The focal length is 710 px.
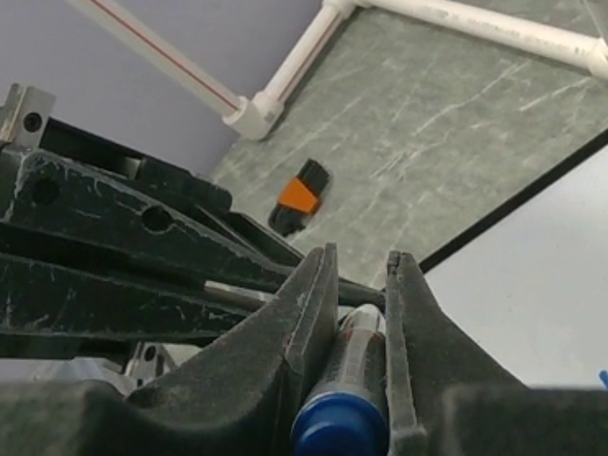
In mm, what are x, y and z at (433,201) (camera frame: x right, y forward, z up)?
(109, 583, 22)

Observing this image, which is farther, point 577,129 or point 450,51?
point 450,51

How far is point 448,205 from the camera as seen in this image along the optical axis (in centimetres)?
57.1

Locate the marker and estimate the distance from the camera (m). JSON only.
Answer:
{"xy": [339, 438], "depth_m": 0.085}

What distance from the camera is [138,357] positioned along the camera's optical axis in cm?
27.0

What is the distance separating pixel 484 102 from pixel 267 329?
0.53 metres

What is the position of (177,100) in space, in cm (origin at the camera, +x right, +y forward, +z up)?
(-13.4, 77.9, 13.9)

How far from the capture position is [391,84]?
0.68 metres

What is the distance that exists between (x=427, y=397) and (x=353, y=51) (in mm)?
696

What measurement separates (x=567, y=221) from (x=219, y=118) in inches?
22.28

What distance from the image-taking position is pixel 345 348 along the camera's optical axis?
0.11m

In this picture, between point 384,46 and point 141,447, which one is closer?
point 141,447

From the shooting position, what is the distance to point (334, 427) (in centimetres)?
8.5

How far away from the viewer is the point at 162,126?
0.78m

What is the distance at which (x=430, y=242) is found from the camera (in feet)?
1.86

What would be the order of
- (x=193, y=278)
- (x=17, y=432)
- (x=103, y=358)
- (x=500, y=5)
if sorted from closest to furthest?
(x=17, y=432)
(x=193, y=278)
(x=103, y=358)
(x=500, y=5)

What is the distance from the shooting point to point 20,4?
657mm
